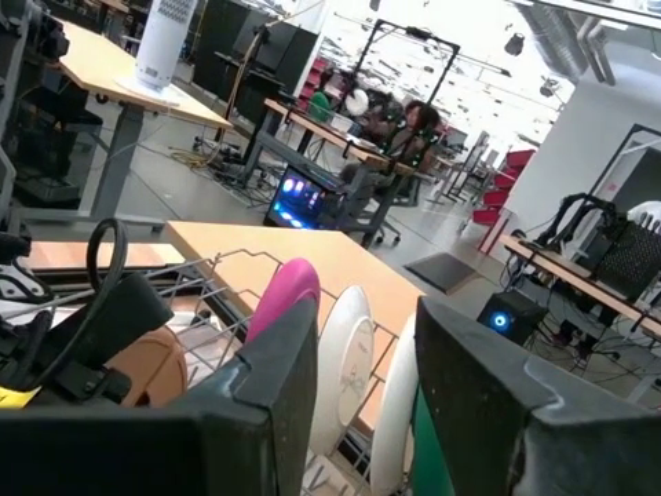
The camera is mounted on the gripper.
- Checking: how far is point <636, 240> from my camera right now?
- Roughly 2654 millimeters.
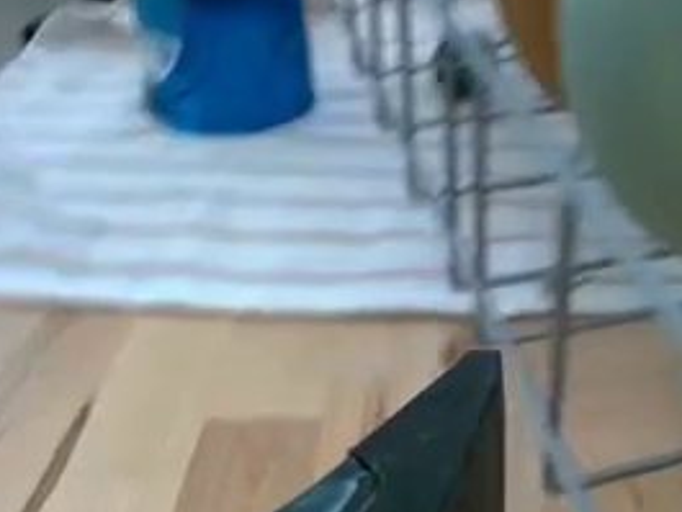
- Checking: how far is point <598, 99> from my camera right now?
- Roughly 267 millimeters.
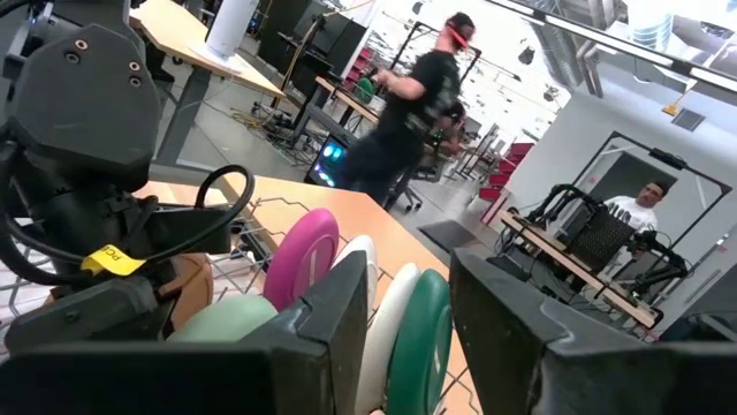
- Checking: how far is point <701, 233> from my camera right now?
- Roughly 3423 millimeters.
